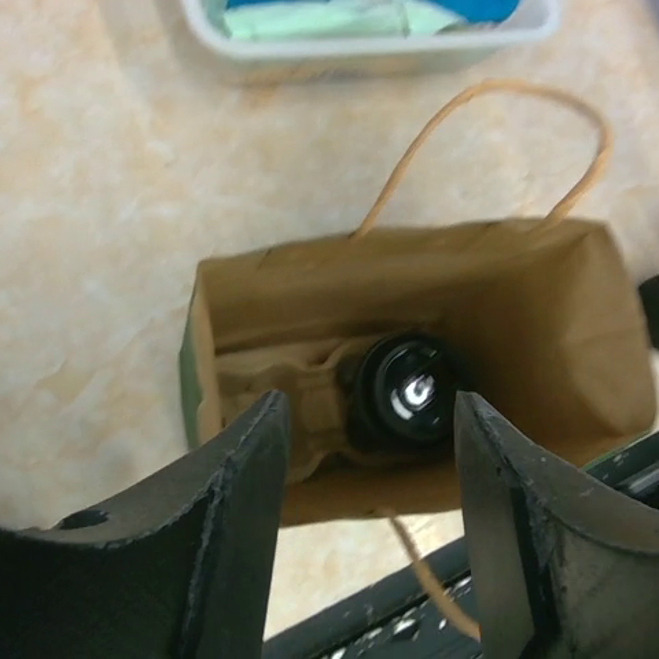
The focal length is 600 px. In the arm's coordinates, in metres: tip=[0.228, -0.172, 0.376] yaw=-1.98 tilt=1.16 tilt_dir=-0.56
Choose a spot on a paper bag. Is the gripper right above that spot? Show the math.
Paper bag: pixel (516, 287)
Spot straight below the gripper: (226, 464)
Offset right in the image ~ 0.155 m
Offset up in the image ~ 0.105 m
Image right, in the arm's axes = (cos(yaw), sin(yaw)) = (cos(-1.98), sin(-1.98)) = (-0.398, -0.917)
Image up, in the arm's axes = (-sin(yaw), cos(yaw)) = (0.917, -0.398)
Move = offset right * image right + offset up * image up = 0.155 * (-0.398, -0.917) + 0.105 * (0.917, -0.398) = (0.035, -0.184) m
Goal = tip + move = (0.228, -0.172) + (0.035, -0.184) = (0.263, -0.356) m
Length of the move = sqrt(0.035**2 + (-0.184)**2) = 0.187 m
Lined up (within 0.02 m)? 0.187 >= 0.02, so no
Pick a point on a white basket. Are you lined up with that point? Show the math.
White basket: pixel (257, 62)
Spot straight below the gripper: (226, 464)
Offset right in the image ~ -0.005 m (measured in the arm's xy plane; from this camera angle, the point appears right of the landing spot)
Offset up in the image ~ 0.319 m
Image right, in the arm's axes = (cos(yaw), sin(yaw)) = (cos(-1.98), sin(-1.98)) = (-0.398, -0.917)
Image up, in the arm's axes = (-sin(yaw), cos(yaw)) = (0.917, -0.398)
Move = offset right * image right + offset up * image up = -0.005 * (-0.398, -0.917) + 0.319 * (0.917, -0.398) = (0.295, -0.122) m
Goal = tip + move = (0.228, -0.172) + (0.295, -0.122) = (0.523, -0.294) m
Length of the move = sqrt(0.295**2 + (-0.122)**2) = 0.319 m
Lined up (within 0.02 m)? 0.319 >= 0.02, so no
